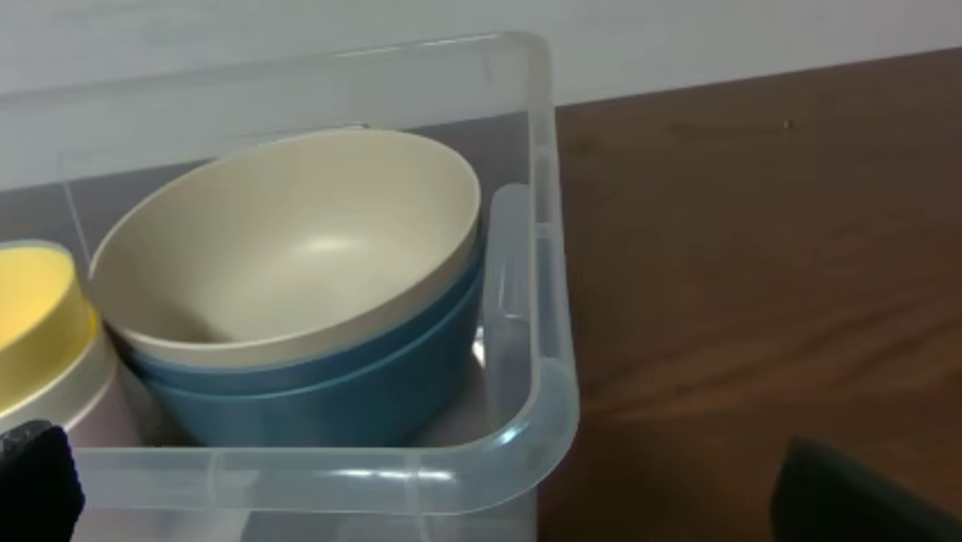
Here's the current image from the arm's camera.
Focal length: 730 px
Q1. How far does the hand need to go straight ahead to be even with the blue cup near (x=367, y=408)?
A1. 14.0 cm

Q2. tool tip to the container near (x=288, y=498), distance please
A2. 5.5 cm

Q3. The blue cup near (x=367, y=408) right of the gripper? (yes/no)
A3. No

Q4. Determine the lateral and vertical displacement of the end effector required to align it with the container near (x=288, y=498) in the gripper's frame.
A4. Left: 2.4 cm; down: 3.5 cm

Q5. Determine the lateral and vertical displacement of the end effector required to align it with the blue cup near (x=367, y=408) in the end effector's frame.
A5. Left: 1.8 cm; down: 9.8 cm

